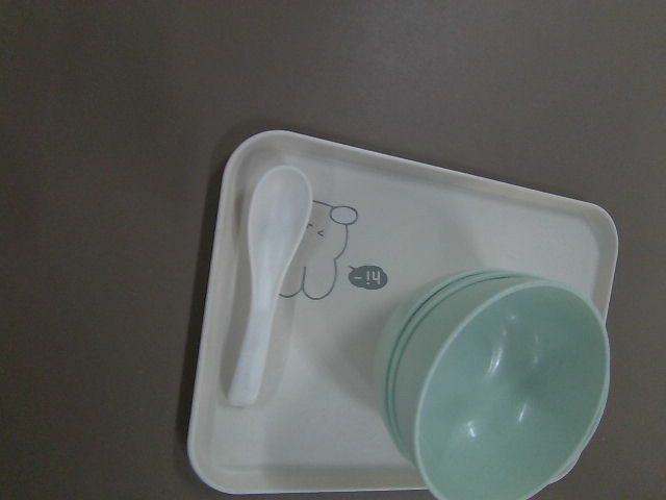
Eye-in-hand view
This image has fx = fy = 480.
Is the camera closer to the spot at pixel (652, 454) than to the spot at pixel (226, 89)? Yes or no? No.
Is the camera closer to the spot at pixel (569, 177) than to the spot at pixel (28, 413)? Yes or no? No.
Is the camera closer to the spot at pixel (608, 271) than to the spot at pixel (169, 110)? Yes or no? No.
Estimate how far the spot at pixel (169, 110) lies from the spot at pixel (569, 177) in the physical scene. Approx. 11.6 in.
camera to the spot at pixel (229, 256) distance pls Approx. 11.3 in.
